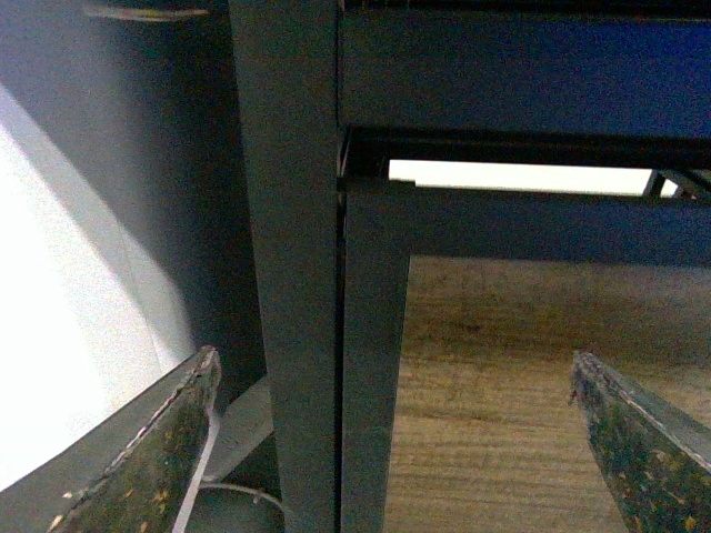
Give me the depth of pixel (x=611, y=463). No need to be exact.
9 cm
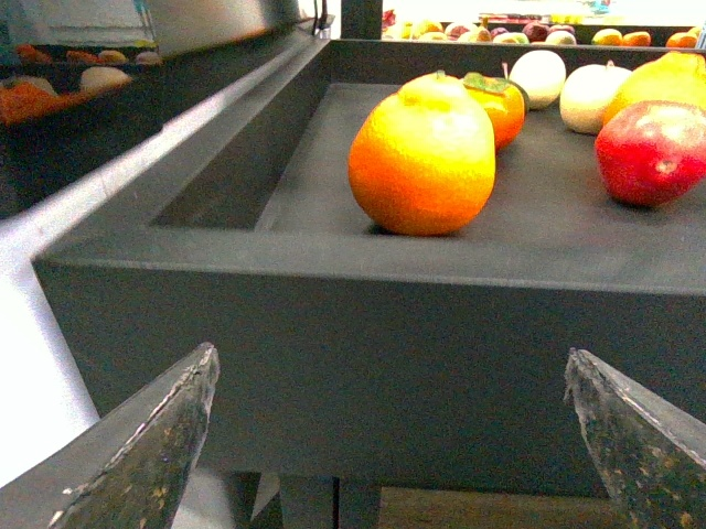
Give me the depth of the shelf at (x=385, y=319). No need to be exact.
16 cm
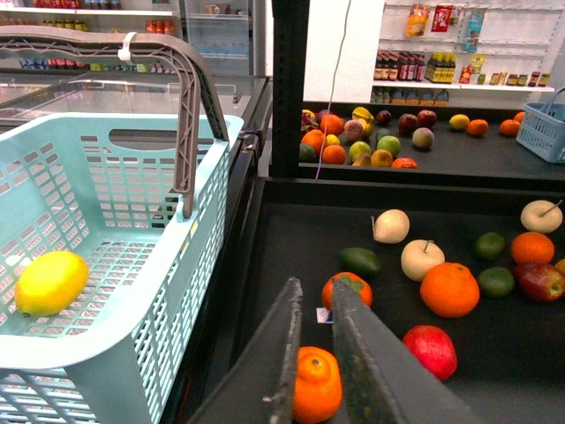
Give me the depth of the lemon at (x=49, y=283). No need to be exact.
37 cm
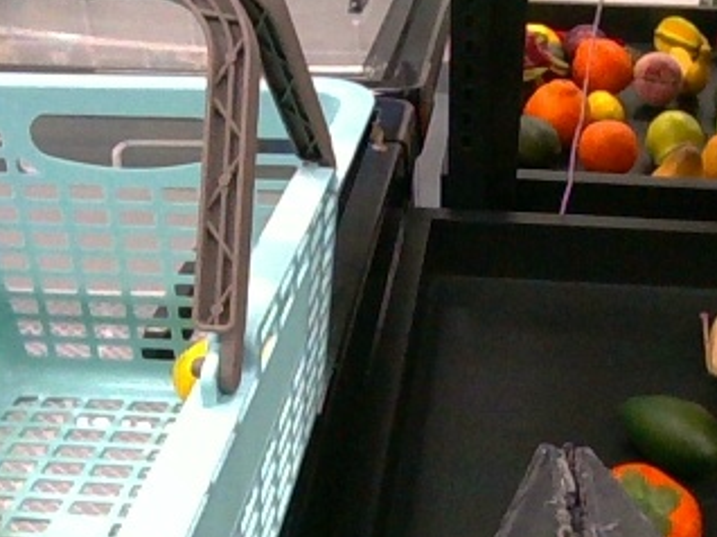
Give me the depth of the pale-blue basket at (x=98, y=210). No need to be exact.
52 cm
